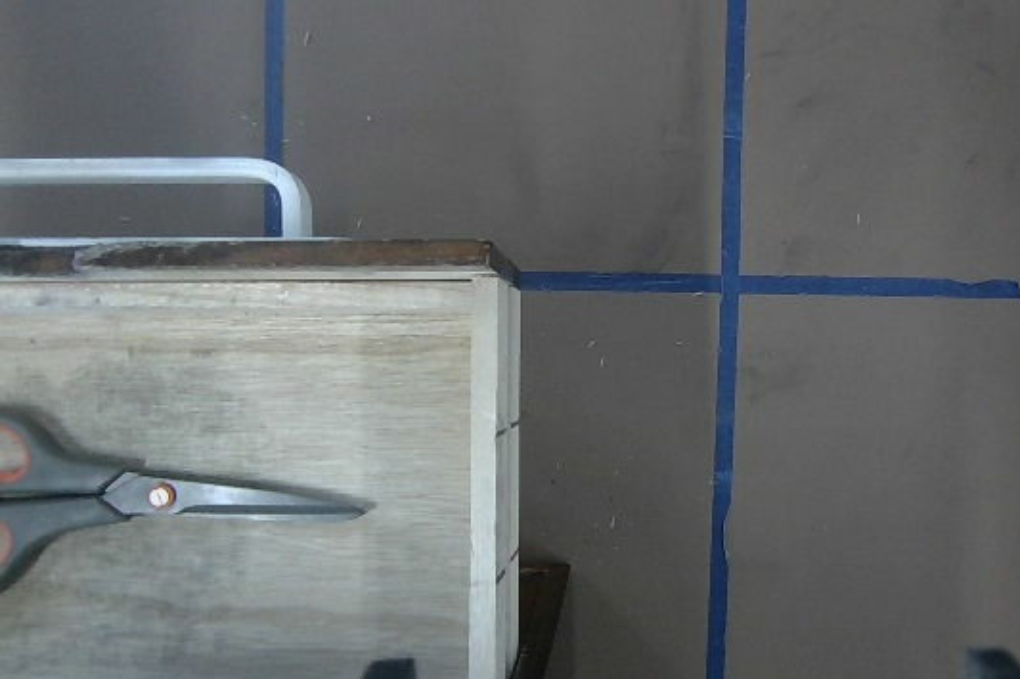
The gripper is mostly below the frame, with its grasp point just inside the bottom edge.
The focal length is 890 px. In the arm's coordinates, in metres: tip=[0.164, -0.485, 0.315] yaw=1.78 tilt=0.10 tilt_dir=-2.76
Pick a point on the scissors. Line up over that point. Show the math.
Scissors: pixel (58, 490)
Going straight down, the gripper lands at: (655, 458)
Error right in the picture ≈ -0.241 m
Error up in the picture ≈ 0.007 m (as if seen from straight overhead; perspective puts the point's pixel below the landing spot)
Picture right, in the arm's axes = (cos(yaw), sin(yaw)) = (cos(1.78), sin(1.78)) = (-0.208, 0.978)
Picture up, in the arm's axes = (-sin(yaw), cos(yaw)) = (-0.978, -0.208)
Move = error right × picture right + error up × picture up = -0.241 × (-0.208, 0.978) + 0.007 × (-0.978, -0.208) = (0.043, -0.237) m
Target = tip + move = (0.164, -0.485) + (0.043, -0.237) = (0.207, -0.722) m
Distance to move = √(0.043² + (-0.237)²) = 0.241 m
Lined up already (within 0.02 m)? 0.241 ≥ 0.02, so no
